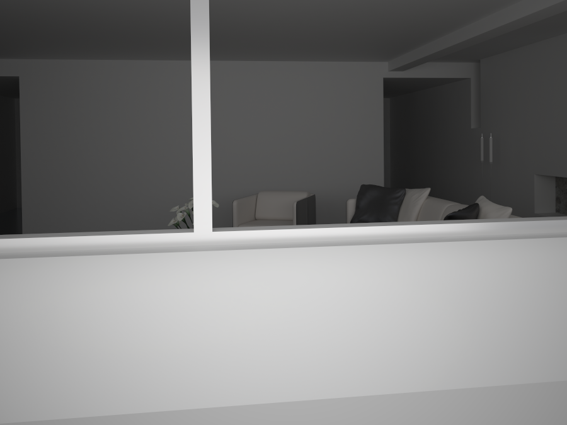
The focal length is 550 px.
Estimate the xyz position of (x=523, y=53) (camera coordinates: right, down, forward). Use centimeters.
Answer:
(308, -203, 691)

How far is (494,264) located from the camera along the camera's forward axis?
9.81 ft

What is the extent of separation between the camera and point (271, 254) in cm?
283

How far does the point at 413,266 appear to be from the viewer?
2935 mm

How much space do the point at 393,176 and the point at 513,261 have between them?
9456 mm

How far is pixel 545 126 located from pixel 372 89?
2572mm

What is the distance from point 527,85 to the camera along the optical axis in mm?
6866

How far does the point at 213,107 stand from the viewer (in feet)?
26.1

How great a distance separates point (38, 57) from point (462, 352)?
676cm

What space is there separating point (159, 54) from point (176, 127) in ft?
3.65

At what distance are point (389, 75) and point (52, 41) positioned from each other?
4689mm

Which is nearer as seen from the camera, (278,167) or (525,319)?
(525,319)

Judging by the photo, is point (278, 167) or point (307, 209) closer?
point (307, 209)

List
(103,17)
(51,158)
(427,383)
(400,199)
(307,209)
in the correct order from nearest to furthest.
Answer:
1. (427,383)
2. (103,17)
3. (400,199)
4. (307,209)
5. (51,158)

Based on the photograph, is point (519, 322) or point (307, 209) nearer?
point (519, 322)

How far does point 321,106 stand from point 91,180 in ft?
11.4

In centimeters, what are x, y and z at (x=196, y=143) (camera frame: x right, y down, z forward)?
(-38, -30, 240)

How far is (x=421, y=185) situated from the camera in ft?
34.9

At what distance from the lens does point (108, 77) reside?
771cm

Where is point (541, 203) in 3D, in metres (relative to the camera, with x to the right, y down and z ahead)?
(3.22, -0.12, 6.92)

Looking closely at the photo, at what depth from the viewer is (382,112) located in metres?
8.26

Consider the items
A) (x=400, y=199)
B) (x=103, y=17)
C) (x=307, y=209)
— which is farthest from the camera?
(x=307, y=209)

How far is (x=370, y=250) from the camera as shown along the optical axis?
290cm
